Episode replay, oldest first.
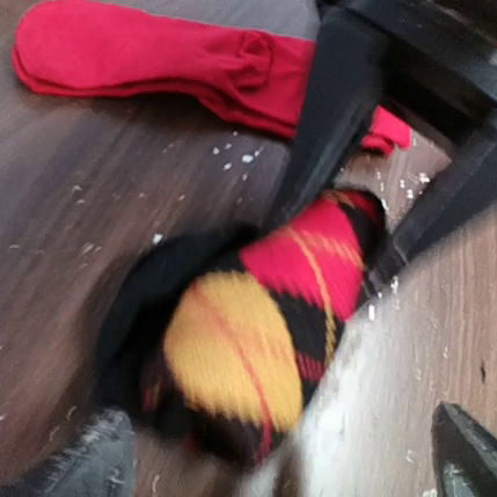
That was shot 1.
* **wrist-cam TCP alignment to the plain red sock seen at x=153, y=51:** left by 70 mm, up by 95 mm
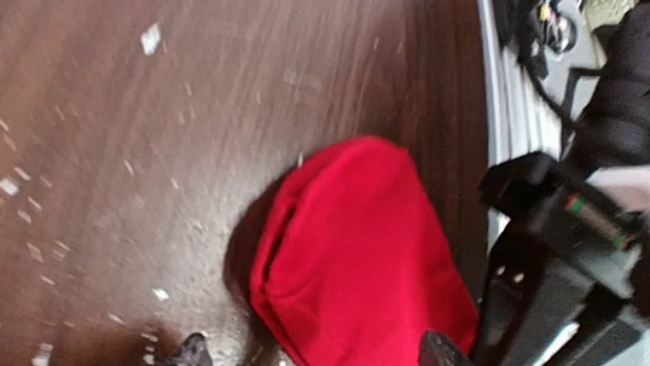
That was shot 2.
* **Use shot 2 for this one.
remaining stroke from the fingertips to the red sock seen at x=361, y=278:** 40 mm
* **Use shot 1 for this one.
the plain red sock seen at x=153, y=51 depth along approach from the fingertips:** 144 mm
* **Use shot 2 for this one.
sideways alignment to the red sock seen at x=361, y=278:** right by 15 mm
